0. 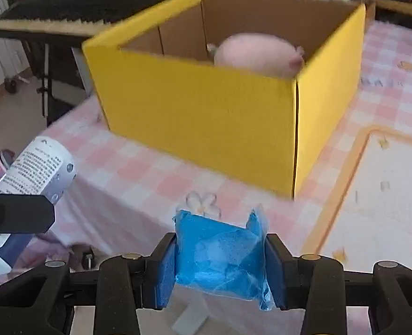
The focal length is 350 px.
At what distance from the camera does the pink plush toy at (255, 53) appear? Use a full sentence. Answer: Measured from the camera, the pink plush toy at (255, 53) is 0.39m away.
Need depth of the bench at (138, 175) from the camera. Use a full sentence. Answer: The z-distance from the camera to the bench at (138, 175) is 0.36m.
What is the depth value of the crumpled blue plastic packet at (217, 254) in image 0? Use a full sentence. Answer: In camera coordinates, the crumpled blue plastic packet at (217, 254) in image 0 has a depth of 0.13m.
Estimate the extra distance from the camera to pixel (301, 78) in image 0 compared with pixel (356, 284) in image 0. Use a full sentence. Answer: The depth gap between pixel (356, 284) in image 0 and the farther pixel (301, 78) in image 0 is 0.15m.
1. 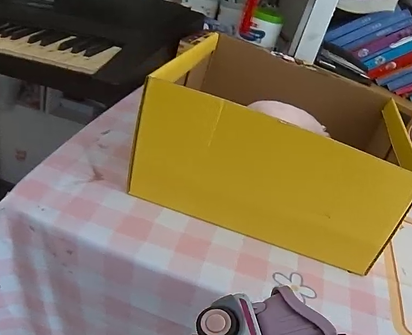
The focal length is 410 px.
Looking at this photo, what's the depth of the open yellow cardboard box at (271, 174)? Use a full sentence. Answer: The photo places the open yellow cardboard box at (271, 174) at a depth of 0.33m.
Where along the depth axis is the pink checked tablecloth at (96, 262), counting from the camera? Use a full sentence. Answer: The distance from the camera to the pink checked tablecloth at (96, 262) is 0.33m.
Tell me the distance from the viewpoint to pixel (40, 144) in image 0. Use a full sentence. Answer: The range from the camera to pixel (40, 144) in image 0 is 0.18m.
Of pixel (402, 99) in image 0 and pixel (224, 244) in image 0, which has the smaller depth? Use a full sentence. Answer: Of pixel (224, 244) in image 0 and pixel (402, 99) in image 0, the one nearer the lens is pixel (224, 244) in image 0.
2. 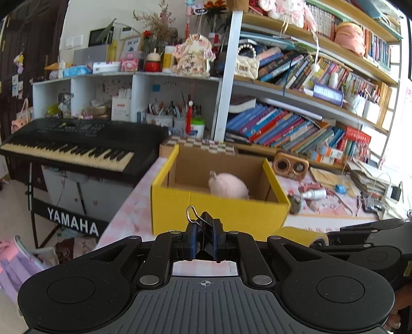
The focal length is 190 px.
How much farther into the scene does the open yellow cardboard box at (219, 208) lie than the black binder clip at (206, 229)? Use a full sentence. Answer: How much farther the open yellow cardboard box at (219, 208) is than the black binder clip at (206, 229) from the camera: 0.19m.
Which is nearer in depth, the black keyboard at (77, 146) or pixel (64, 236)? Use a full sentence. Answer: Depth-wise, of the black keyboard at (77, 146) and pixel (64, 236), the nearer is the black keyboard at (77, 146).
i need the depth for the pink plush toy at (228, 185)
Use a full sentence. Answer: The photo places the pink plush toy at (228, 185) at a depth of 0.43m.
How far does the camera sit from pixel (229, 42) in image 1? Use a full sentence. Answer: The photo places pixel (229, 42) in image 1 at a depth of 0.50m.
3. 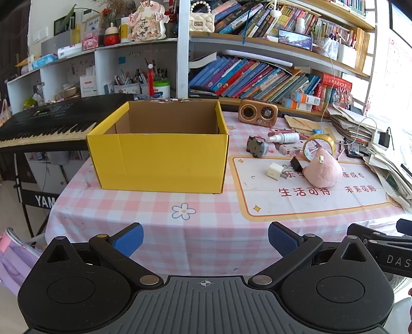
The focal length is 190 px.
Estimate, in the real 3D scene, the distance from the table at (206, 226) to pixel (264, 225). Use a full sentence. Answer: Taking depth into account, the table at (206, 226) and pixel (264, 225) are 0.10m apart.
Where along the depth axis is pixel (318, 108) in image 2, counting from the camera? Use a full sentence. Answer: The range from the camera to pixel (318, 108) in image 2 is 0.83m.
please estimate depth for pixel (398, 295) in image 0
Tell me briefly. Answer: Measured from the camera, pixel (398, 295) in image 0 is 0.07m away.
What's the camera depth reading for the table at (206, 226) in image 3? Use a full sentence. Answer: The camera depth at the table at (206, 226) in image 3 is 0.29m.
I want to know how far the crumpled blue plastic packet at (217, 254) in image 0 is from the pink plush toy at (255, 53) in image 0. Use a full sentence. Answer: The estimated distance from the pink plush toy at (255, 53) in image 0 to the crumpled blue plastic packet at (217, 254) in image 0 is 0.31m.
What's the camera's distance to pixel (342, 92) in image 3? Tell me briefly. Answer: Measured from the camera, pixel (342, 92) in image 3 is 0.72m away.
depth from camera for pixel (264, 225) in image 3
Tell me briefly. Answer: Pixel (264, 225) in image 3 sits 0.30m from the camera.
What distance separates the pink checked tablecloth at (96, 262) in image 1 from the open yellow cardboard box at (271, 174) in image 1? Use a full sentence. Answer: The pink checked tablecloth at (96, 262) in image 1 and the open yellow cardboard box at (271, 174) in image 1 are 0.16m apart.
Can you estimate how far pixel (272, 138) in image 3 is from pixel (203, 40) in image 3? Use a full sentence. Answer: The 3D distance between pixel (203, 40) in image 3 and pixel (272, 138) in image 3 comes to 0.53m.
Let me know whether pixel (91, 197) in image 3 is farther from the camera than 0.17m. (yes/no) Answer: Yes
